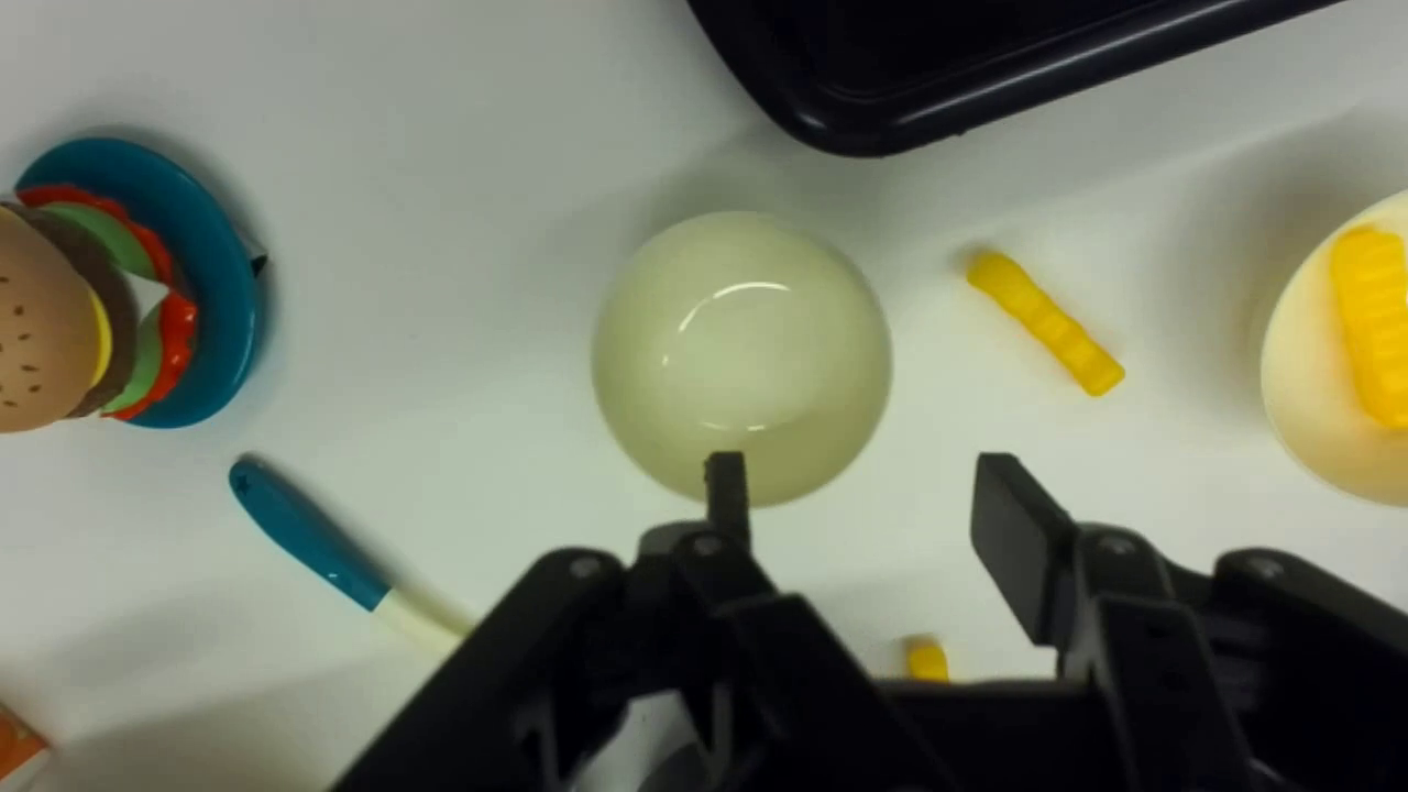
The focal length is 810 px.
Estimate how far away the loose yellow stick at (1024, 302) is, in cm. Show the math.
Real size ≈ 5.7 cm
Edges: (967, 249), (1114, 386)
Size in the image = √((1114 - 967)² + (386 - 249)²) = 201 px
Depth = focal length · real size / size in the image = 810 · 5.7 / 201 = 23.0 cm
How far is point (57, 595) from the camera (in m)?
0.332
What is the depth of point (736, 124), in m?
0.240
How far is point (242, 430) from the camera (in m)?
0.296
